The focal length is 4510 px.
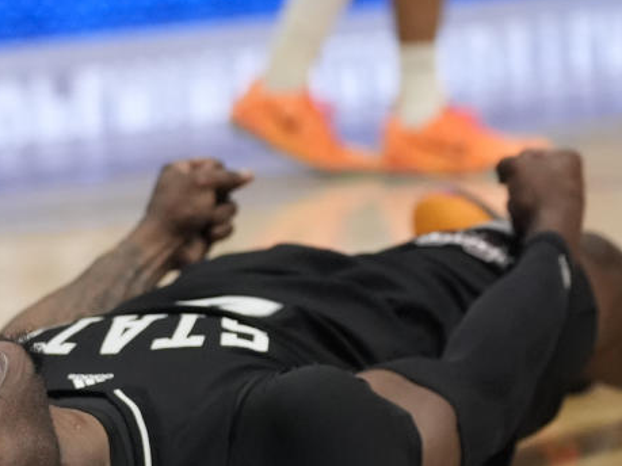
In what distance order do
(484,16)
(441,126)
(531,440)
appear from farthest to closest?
(484,16), (441,126), (531,440)

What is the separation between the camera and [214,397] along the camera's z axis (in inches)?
181

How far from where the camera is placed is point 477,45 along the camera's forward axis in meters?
20.2

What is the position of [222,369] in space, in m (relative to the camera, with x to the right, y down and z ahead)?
(-0.09, 0.14, 4.77)

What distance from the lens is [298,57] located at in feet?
41.0

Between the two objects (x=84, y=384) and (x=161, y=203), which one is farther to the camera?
(x=161, y=203)

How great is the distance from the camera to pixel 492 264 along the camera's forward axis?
5924 mm

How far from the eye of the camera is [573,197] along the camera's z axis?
230 inches

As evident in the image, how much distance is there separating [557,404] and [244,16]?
58.1 feet

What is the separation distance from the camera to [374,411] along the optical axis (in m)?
4.46

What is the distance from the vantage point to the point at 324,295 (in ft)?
18.0

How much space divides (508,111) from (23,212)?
3.77 m

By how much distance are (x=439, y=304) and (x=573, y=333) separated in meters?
0.23

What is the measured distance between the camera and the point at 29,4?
22.0 m

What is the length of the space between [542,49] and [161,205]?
42.9ft

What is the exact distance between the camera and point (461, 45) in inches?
801

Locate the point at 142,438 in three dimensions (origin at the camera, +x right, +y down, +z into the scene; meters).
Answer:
(-0.17, 0.20, 4.49)

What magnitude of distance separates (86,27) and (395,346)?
17198mm

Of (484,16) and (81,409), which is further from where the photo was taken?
(484,16)

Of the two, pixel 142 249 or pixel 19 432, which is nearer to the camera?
pixel 19 432

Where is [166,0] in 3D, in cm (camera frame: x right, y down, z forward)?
(-73, -117, 2280)

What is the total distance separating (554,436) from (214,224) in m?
0.59

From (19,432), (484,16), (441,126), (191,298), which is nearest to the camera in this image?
(19,432)
